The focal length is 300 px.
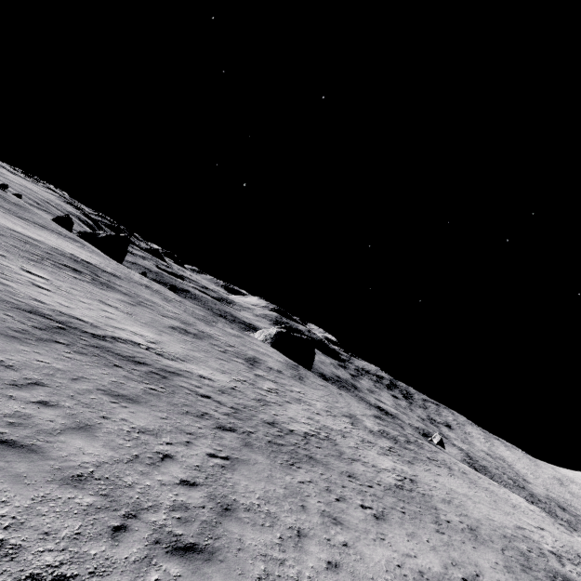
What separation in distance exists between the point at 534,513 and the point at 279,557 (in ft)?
114

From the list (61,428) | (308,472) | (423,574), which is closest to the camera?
(61,428)

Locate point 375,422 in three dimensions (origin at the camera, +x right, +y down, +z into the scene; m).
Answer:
(9.59, 15.06, 33.54)

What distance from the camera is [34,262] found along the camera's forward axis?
2265 centimetres

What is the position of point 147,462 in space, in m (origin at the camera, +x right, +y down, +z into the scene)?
(-3.58, 4.33, 7.40)

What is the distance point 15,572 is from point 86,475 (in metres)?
2.20

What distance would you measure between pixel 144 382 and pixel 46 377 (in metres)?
3.75

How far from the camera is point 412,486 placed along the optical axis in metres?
17.6

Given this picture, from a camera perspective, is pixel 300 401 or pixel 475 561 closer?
pixel 475 561

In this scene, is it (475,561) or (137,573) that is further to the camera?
(475,561)

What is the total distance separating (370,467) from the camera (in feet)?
56.2

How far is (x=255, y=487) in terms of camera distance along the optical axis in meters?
8.85

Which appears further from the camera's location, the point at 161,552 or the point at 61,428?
the point at 61,428

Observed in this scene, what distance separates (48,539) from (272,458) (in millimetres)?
8018

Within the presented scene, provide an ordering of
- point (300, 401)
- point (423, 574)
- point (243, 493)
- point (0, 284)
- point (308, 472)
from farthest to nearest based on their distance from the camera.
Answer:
point (300, 401) > point (0, 284) > point (308, 472) > point (423, 574) > point (243, 493)

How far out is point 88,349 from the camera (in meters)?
12.4

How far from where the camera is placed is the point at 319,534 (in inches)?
325

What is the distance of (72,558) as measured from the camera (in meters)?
4.42

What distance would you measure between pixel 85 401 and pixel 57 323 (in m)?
6.64

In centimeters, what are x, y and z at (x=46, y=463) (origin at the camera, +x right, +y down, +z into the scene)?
(-478, 341, 581)

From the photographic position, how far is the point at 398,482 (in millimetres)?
16949

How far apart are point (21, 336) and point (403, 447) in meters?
29.7

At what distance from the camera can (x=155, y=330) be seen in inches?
876
